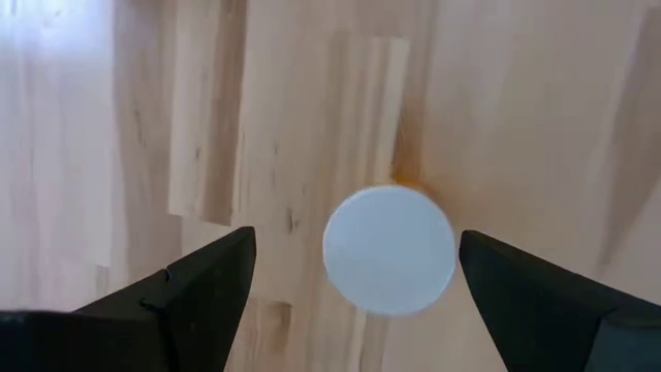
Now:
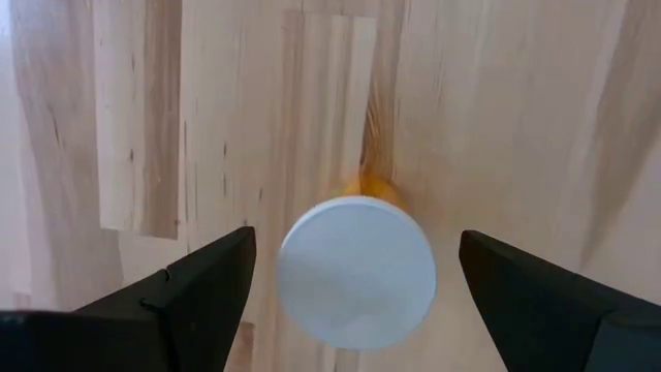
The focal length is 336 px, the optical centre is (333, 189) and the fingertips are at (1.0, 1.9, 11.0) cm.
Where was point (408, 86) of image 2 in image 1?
[436, 95]
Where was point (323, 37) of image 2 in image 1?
[363, 55]
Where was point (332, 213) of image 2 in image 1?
[366, 196]
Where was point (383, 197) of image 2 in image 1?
[412, 187]
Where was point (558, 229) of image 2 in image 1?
[575, 232]
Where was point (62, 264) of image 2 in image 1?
[135, 242]
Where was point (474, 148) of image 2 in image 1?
[496, 151]
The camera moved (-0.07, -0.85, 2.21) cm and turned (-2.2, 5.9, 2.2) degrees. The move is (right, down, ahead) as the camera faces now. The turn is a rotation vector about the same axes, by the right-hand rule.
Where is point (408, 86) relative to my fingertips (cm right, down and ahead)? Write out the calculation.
Same point in image 1: (436, 95)
Lens distortion: small
Without the rotation = (436, 95) rotated by (2.2, -5.9, -2.2) degrees = (396, 80)
Parallax in x = 396 - 408 = -12 px
Pixels from centre = 396 - 333 = 63 px
Depth = (focal length * move right - pixels from centre * move ahead) / parallax = (336 * (-0.07) - 63 * 2.21) / (-12) = (-23.52 - 139.23) / (-12) = -162.75 / (-12) = 13.6 cm
Right of the camera = (x - centre x) * depth / focal length = (408 - 333) * 13.6 / 336 = 3.0 cm
Down from the camera = (y - centre y) * depth / focal length = (86 - 189) * 13.6 / 336 = -4.2 cm
Offset = (right, down, depth) - fingertips = (3.0, -4.2, 13.6) - (1.0, 1.9, 11.0) = (2.0, -6.1, 2.6) cm
Would closing now pinch that exact spot? no
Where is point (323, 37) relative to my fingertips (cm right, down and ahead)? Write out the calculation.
Same point in image 1: (363, 55)
Lens distortion: small
Without the rotation = (363, 55) rotated by (2.2, -5.9, -2.2) degrees = (323, 40)
Parallax in y = 40 - 37 = 3 px, too small to triangulate
Estimated depth ≈ 14.5 cm
Right of the camera = (x - centre x) * depth / focal length = (323 - 333) * 14.5 / 336 = -0.4 cm
Down from the camera = (y - centre y) * depth / focal length = (37 - 189) * 14.5 / 336 = -6.6 cm
Offset = (right, down, depth) - fingertips = (-0.4, -6.6, 14.5) - (1.0, 1.9, 11.0) = (-1.4, -8.5, 3.5) cm
Would closing now pinch that exact spot? no
